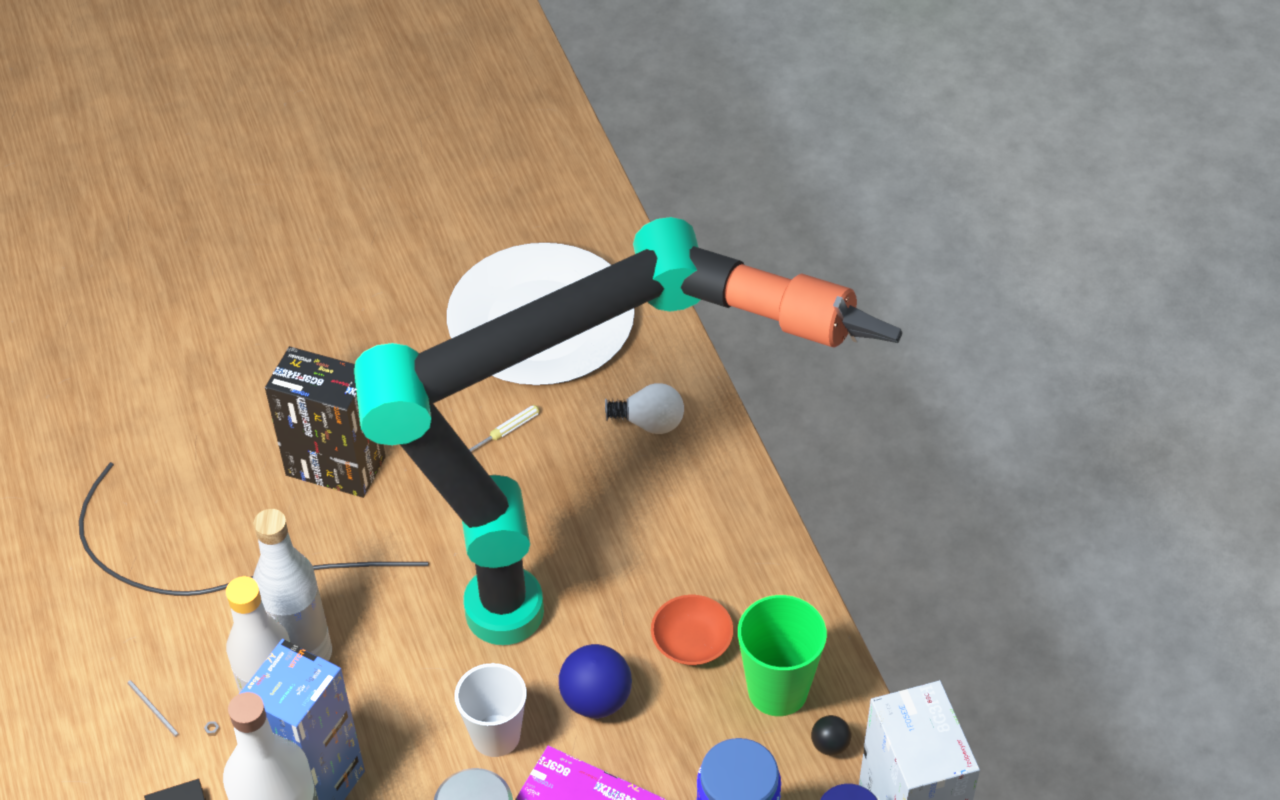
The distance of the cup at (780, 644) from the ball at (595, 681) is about 0.20 meters.
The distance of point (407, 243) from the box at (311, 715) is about 0.78 meters.
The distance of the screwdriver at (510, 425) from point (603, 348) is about 0.15 meters.
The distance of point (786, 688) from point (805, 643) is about 0.06 meters.
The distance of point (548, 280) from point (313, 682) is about 0.71 meters.
